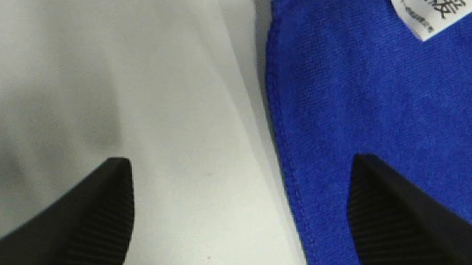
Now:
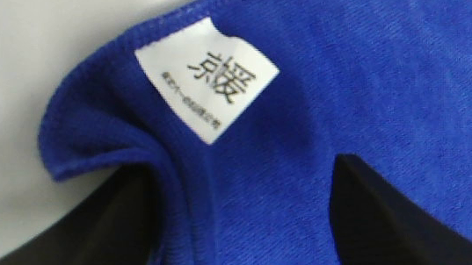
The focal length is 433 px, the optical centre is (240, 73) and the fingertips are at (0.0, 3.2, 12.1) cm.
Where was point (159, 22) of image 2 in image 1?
out of view
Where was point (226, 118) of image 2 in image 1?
[438, 27]
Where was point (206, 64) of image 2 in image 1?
out of view
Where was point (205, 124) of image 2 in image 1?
[422, 27]
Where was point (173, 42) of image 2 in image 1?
out of view
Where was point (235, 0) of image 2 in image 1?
out of view
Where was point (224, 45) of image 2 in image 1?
out of view
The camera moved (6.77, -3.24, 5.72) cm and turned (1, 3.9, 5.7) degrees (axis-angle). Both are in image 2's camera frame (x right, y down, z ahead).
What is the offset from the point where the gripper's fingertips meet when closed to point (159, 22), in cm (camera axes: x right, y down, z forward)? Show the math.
In image 1: out of view, so can't triangulate
Depth by eye ≈ 11.7 cm
Right of the camera = (x - centre x) × depth / focal length = (159 - 240) × 11.7 / 433 = -2.2 cm
Down from the camera = (y - centre y) × depth / focal length = (22 - 73) × 11.7 / 433 = -1.4 cm
From the fingertips = (right, down, depth) - fingertips = (-2.2, -1.4, 11.7) - (0.0, 3.2, 12.1) = (-2.2, -4.6, -0.4) cm
If I closed now, would that point be between the fingertips? no
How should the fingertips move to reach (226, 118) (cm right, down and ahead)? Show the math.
In image 1: (438, 27)
Lens distortion: small
Corrected for the turn = (438, 27) rotated by (-1, -3.9, -5.7) degrees = (398, 18)
Shift in x = 398 - 226 = 172 px
Pixels from centre = 398 - 240 = 158 px
Depth = (focal length × move right - pixels from centre × move ahead) / shift = (433 × 6.77 - 158 × 5.72) / 172 = (2931.41 - 903.76) / 172 = 2027.65 / 172 = 11.8 cm
Right of the camera = (x - centre x) × depth / focal length = (226 - 240) × 11.8 / 433 = -0.4 cm
Down from the camera = (y - centre y) × depth / focal length = (118 - 73) × 11.8 / 433 = 1.2 cm
From the fingertips = (right, down, depth) - fingertips = (-0.4, 1.2, 11.8) - (0.0, 3.2, 12.1) = (-0.4, -2.0, -0.3) cm
If I closed now, would that point be between the fingertips? no
